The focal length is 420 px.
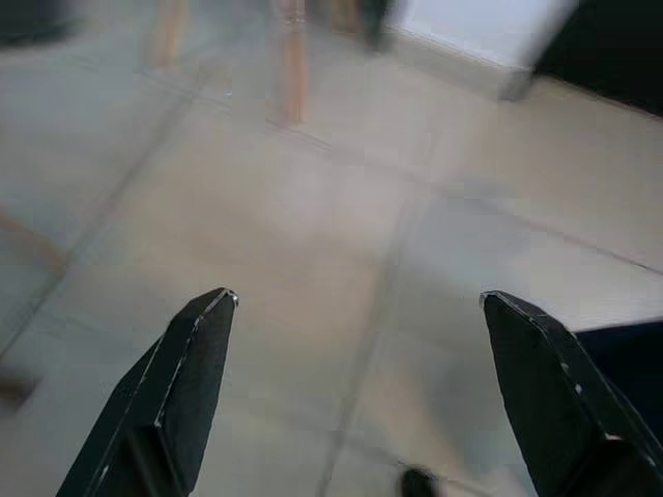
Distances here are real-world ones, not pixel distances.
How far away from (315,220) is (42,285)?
55.2cm

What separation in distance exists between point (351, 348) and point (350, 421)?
135 millimetres

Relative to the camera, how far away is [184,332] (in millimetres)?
84

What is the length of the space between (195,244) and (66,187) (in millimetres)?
299

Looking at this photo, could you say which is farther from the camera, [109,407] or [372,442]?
[372,442]

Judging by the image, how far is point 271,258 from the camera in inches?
34.37

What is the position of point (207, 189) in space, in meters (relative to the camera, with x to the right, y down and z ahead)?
(-0.274, -0.120, 0.906)

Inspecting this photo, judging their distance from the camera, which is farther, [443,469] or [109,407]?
[443,469]

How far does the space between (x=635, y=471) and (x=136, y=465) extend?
77mm

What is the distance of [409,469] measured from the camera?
76.7 cm

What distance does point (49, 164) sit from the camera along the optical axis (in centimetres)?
88.7

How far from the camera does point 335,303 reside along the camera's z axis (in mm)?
857

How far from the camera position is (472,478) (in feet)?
2.544

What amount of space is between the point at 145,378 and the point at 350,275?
81.3 cm

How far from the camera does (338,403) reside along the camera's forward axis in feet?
2.604

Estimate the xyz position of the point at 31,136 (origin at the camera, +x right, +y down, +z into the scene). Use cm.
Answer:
(-65.6, -23.7, 90.5)

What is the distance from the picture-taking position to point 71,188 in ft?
2.867

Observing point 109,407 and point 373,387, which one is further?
point 373,387

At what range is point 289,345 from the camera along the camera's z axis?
81.9 cm

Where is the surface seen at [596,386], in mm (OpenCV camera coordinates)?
(45, 24, 72)

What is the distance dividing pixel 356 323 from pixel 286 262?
19.1 centimetres
